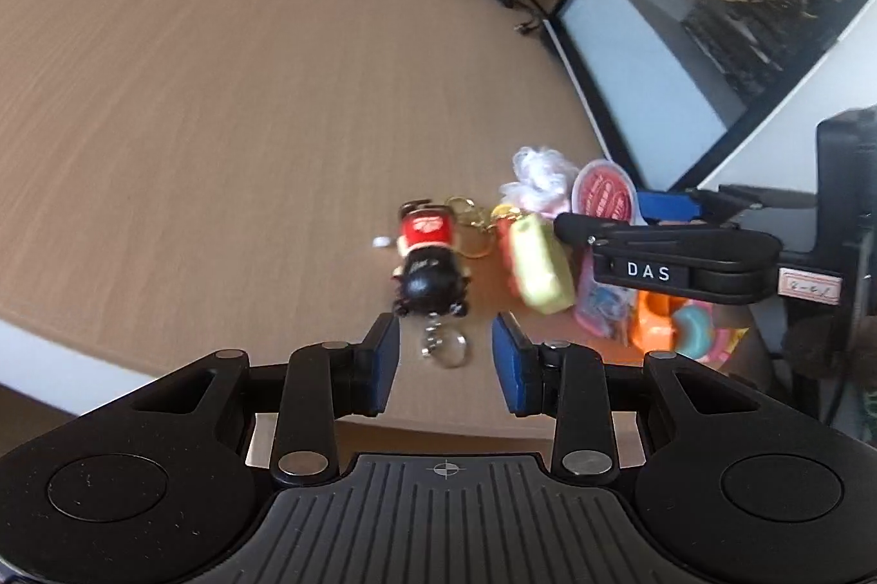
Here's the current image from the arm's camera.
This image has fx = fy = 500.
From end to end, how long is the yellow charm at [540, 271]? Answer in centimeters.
5.7
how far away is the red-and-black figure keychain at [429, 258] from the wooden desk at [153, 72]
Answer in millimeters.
202
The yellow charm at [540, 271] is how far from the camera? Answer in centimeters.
26.4
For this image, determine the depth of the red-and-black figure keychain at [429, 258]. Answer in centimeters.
23.5
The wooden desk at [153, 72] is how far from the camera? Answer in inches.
10.1
